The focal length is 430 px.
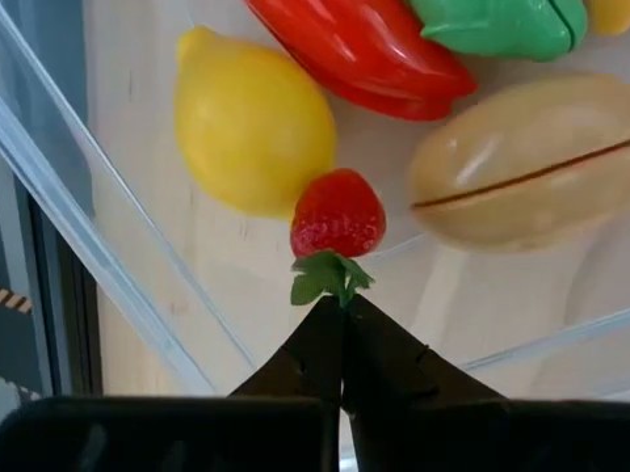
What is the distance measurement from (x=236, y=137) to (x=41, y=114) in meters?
0.12

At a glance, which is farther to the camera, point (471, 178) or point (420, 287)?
point (420, 287)

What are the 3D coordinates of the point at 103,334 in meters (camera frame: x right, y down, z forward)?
(-0.102, 0.048, 0.201)

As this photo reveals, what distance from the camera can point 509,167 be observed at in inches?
3.69

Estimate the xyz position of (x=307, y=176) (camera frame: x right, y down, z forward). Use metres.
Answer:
(-0.002, -0.016, 0.112)

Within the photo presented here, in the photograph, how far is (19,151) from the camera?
0.590 feet

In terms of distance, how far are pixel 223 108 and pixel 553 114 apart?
74 mm

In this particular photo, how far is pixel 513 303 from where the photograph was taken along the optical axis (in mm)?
138

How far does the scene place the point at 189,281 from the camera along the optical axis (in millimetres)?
175

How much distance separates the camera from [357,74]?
0.338ft

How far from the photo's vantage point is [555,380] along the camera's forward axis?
0.14 meters

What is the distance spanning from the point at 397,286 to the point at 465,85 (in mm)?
70

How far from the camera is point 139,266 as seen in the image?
0.18 metres

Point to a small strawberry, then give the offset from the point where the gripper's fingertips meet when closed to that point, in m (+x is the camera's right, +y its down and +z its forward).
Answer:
(337, 215), offset (-0.001, -0.025, -0.005)

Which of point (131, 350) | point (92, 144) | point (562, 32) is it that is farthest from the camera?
point (131, 350)

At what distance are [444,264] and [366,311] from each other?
0.191 feet

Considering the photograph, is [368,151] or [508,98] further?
[368,151]

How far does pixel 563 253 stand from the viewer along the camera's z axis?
12.9 cm
